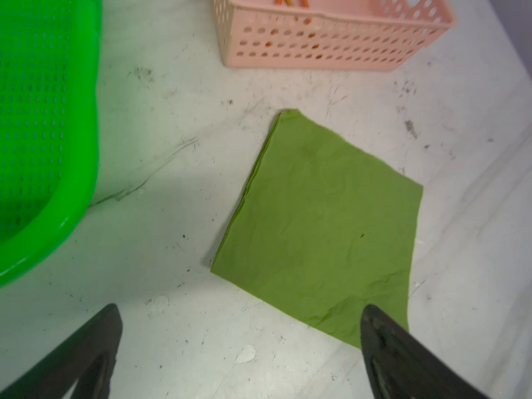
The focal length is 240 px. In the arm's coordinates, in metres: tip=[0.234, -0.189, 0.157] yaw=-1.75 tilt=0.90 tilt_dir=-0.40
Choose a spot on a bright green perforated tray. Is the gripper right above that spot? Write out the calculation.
Bright green perforated tray: pixel (4, 155)
Where the gripper would land: (201, 306)
Offset right in the image ~ -0.173 m
Offset up in the image ~ 0.113 m
Image right, in the arm's axes = (cos(yaw), sin(yaw)) = (cos(-1.75), sin(-1.75)) = (-0.178, -0.984)
Image up, in the arm's axes = (-sin(yaw), cos(yaw)) = (0.984, -0.178)
Move = offset right * image right + offset up * image up = -0.173 * (-0.178, -0.984) + 0.113 * (0.984, -0.178) = (0.142, 0.150) m
Goal = tip + move = (0.234, -0.189) + (0.142, 0.150) = (0.376, -0.039) m
Length of the move = sqrt(0.142**2 + 0.150**2) = 0.207 m
Lined up (within 0.02 m)? 0.207 >= 0.02, so no
